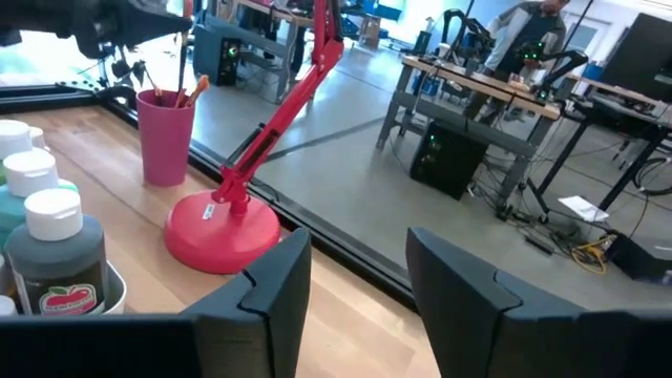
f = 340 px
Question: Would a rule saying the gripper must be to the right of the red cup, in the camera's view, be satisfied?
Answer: yes

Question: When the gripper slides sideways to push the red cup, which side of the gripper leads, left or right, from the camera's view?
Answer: left

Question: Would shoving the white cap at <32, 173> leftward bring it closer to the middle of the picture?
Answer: no

